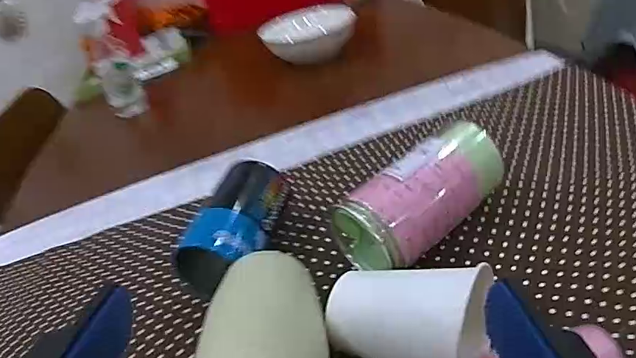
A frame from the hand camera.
Operator: Tracing a straight line with your finger from the pale green cup at 263,349 toward the pink-and-green canister, do you move left or right?
Robot: right
Operator: If a laser pointer held at the pale green cup at 263,349 put its dot on the pink-and-green canister, in which direction across the image was it shining, right or left?
Robot: right
Operator: Zoomed in at the top of this image and scrolling down, which of the pink-and-green canister or the pale green cup at 263,349 comes into view first?
Robot: the pink-and-green canister
